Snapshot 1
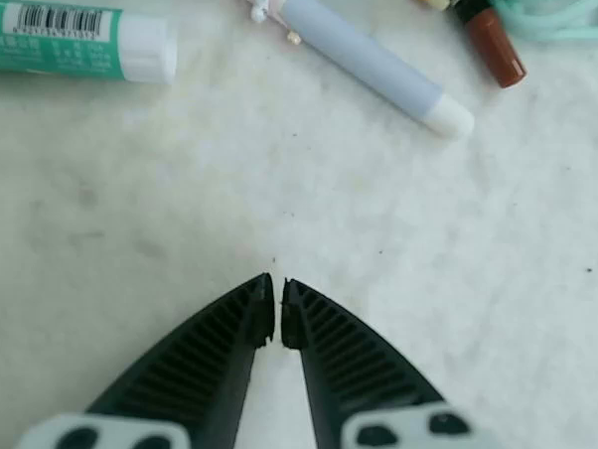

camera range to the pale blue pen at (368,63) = 142 millimetres.
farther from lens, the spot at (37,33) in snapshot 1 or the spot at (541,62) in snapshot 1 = The spot at (541,62) in snapshot 1.
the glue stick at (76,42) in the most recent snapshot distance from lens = 122 millimetres.
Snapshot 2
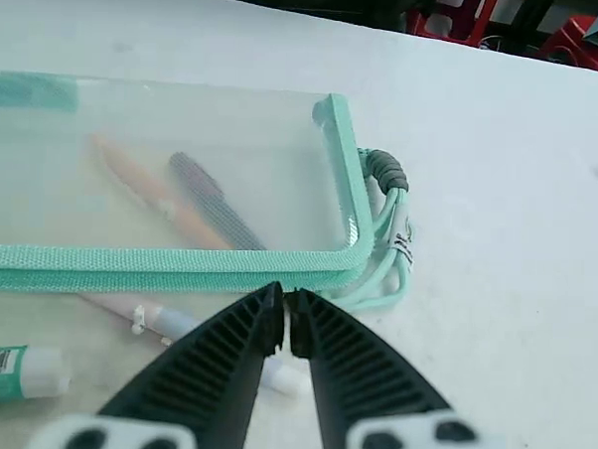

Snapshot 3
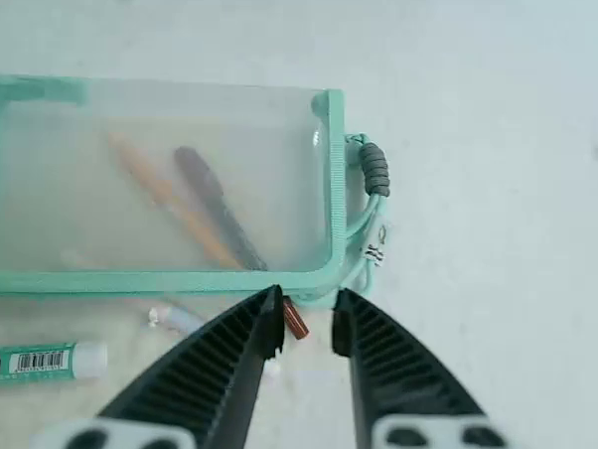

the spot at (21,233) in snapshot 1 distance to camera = 133 millimetres.
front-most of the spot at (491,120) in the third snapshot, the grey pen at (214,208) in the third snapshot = The grey pen at (214,208) in the third snapshot.
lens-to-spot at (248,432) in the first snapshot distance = 130 millimetres.
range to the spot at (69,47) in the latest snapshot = 301 millimetres.
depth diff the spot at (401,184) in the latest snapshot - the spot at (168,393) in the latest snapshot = 213 millimetres.
